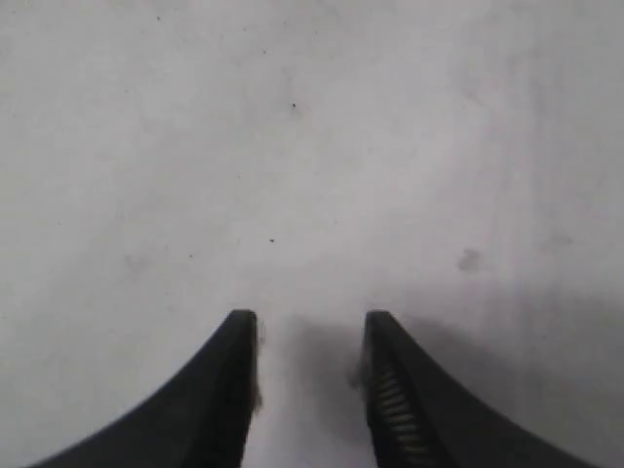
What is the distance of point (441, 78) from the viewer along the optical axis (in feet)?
0.535

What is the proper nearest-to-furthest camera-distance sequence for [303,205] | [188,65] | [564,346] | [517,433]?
[517,433] → [564,346] → [303,205] → [188,65]

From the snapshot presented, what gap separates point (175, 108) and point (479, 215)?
0.114 metres

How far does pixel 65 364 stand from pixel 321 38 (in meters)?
0.143

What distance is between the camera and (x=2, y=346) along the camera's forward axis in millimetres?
165

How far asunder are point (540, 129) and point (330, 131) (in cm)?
6.8

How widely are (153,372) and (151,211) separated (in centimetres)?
5.4

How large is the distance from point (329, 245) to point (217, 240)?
0.038m

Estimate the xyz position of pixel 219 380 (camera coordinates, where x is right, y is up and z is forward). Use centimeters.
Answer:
(-1.6, -2.9, 8.3)

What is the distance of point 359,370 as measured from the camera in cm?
14.3

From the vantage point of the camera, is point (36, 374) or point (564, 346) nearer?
point (564, 346)

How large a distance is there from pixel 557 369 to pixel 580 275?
2.8 cm

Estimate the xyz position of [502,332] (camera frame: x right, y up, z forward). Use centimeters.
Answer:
(5.5, -3.5, 13.9)

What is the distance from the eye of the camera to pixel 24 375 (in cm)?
16.1

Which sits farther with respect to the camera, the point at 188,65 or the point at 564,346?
the point at 188,65

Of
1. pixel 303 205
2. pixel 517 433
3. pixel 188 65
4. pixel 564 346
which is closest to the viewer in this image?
pixel 517 433

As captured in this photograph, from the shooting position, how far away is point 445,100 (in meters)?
0.161

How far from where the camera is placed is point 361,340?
0.477 ft

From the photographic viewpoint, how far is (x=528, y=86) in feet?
0.516

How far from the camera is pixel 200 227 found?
0.164m

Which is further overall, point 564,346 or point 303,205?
point 303,205

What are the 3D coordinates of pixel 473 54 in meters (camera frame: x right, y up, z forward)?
(0.054, 0.054, 0.164)

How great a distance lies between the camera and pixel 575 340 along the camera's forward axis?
135 mm
